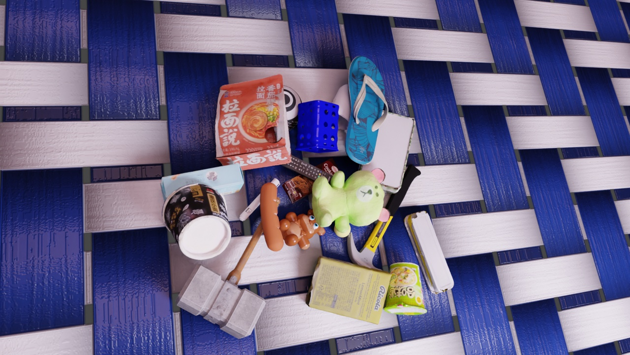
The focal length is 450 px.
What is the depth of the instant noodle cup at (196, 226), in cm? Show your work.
Edges: (196, 183), (196, 260)
Real size ≈ 15.7 cm
Size in the image = 260 - 183 = 77 px
Distance from the camera = focal length * real size / size in the image = 450 * 15.7 / 77 = 91.8 cm
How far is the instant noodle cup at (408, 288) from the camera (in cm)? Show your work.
Edges: (405, 262), (405, 315)
Real size ≈ 12.5 cm
Size in the image = 315 - 262 = 53 px
Distance from the camera = focal length * real size / size in the image = 450 * 12.5 / 53 = 106.1 cm
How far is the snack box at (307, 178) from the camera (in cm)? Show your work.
Edges: (283, 165), (335, 165)
Real size ≈ 12.8 cm
Size in the image = 335 - 283 = 52 px
Distance from the camera = focal length * real size / size in the image = 450 * 12.8 / 52 = 110.8 cm
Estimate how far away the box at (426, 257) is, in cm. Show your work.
Edges: (414, 213), (444, 291)
Real size ≈ 21.5 cm
Size in the image = sqrt((444 - 414)^2 + (291 - 213)^2) = 84 px
Distance from the camera = focal length * real size / size in the image = 450 * 21.5 / 84 = 115.2 cm
